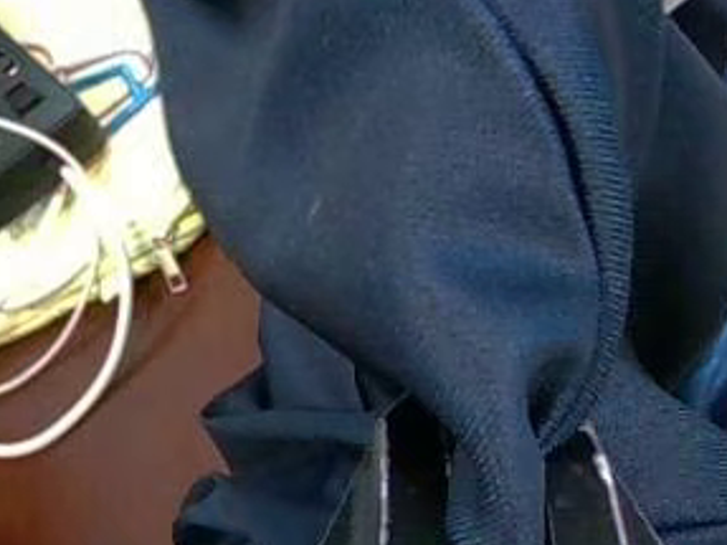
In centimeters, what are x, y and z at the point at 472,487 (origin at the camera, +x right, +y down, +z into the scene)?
(0.8, 1.7, 7.9)

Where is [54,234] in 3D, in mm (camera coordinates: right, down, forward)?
(-165, -20, 557)

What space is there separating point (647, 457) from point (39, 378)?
48.4cm

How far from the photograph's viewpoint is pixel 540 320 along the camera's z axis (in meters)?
0.086

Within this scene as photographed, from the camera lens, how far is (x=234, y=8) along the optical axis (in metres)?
0.106

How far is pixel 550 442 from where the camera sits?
8.7 cm

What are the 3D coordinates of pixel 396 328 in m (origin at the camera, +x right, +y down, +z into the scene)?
(0.003, 0.005, 0.087)

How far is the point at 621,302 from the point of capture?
90mm

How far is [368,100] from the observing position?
9.5cm

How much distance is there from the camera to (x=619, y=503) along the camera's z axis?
8.1cm

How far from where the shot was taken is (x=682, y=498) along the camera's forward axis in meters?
0.120

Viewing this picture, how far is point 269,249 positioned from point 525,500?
0.038 m

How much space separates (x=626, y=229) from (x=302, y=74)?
0.113 feet

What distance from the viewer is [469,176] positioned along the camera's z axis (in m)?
0.088

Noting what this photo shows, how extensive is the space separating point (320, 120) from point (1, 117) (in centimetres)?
49.6

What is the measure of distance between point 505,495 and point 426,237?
22mm

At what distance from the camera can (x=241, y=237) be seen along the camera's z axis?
107 millimetres
